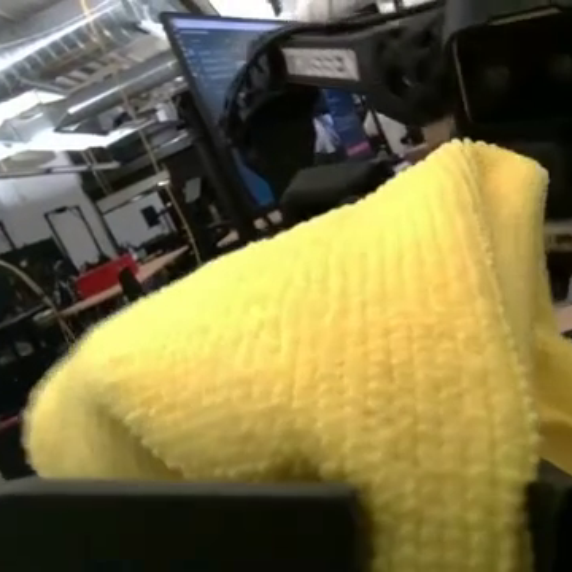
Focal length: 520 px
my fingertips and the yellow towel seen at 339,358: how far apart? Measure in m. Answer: about 0.051 metres
